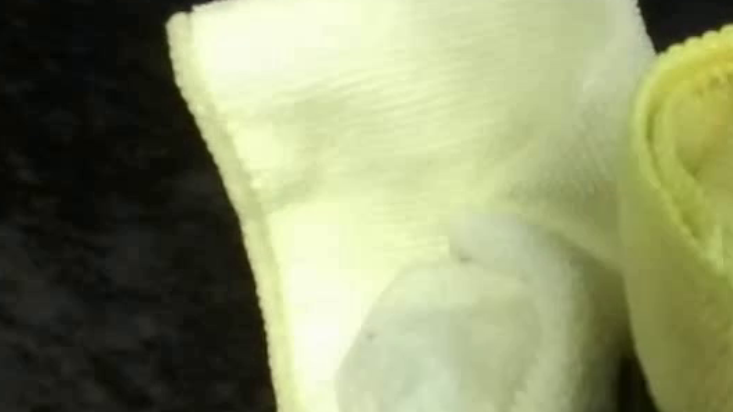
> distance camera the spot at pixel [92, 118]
24.8 centimetres
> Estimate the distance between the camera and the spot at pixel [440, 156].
20.5 centimetres
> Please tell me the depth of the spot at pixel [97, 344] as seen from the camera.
24.9 centimetres
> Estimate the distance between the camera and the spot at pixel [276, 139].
21.3 centimetres
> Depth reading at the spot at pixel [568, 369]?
15.6 centimetres
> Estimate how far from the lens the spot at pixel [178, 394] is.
24.4 centimetres
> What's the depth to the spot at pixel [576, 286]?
16.3 centimetres
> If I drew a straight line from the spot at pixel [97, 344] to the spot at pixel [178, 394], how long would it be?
2.2 centimetres
